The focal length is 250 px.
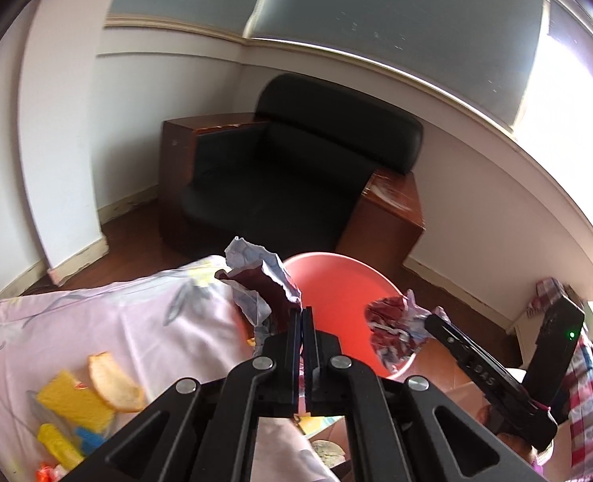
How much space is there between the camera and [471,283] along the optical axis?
48.36 inches

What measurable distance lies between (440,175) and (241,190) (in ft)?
3.177

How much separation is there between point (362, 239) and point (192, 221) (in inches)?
21.66

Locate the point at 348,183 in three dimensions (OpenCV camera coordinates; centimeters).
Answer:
(21.4, -23.7, 98.2)

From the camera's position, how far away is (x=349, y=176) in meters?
0.978

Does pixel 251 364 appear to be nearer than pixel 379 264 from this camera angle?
Yes

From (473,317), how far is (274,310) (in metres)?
1.612

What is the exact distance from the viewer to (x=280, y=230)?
719 mm

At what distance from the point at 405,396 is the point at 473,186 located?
1.335 metres

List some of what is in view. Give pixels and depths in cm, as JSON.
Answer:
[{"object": "tabletop", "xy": [124, 313], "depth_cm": 23.7}]

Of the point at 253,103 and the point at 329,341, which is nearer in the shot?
the point at 329,341

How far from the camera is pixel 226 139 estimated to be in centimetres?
84.6

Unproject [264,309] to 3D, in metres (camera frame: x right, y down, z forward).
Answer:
(-0.016, 0.035, 0.121)

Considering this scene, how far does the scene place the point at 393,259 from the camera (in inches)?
23.83

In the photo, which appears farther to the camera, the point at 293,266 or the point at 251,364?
the point at 293,266

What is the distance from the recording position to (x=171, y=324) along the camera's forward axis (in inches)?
9.99

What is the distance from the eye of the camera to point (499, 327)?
3.902 feet

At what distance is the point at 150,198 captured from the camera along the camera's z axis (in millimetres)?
1207
